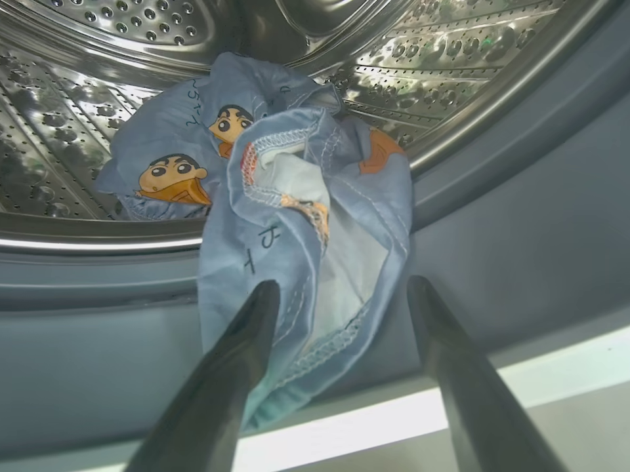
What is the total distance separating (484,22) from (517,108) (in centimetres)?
19.3

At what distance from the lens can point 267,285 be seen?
100 mm

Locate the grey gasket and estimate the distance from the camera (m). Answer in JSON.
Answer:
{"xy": [589, 197], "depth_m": 0.078}

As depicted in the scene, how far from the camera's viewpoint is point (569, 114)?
0.089 metres

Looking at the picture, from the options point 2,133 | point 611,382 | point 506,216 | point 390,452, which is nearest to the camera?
point 506,216

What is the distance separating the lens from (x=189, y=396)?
0.219ft

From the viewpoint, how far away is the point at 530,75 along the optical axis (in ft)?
0.344

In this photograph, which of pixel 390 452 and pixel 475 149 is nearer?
pixel 475 149

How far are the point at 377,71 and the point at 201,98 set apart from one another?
0.183 meters

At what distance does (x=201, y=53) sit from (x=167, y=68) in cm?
3.9

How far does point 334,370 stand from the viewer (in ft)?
0.344

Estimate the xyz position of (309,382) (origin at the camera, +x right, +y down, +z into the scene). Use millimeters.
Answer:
(-2, 47, 105)

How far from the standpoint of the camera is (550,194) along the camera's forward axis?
88 mm

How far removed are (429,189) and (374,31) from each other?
0.291 meters

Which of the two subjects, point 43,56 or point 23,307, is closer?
point 23,307

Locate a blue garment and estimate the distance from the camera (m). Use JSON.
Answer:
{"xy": [300, 216], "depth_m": 0.110}

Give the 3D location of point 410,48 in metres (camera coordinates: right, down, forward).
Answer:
(0.092, -0.184, 0.298)

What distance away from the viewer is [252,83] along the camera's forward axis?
0.218 m

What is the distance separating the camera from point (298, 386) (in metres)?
0.105
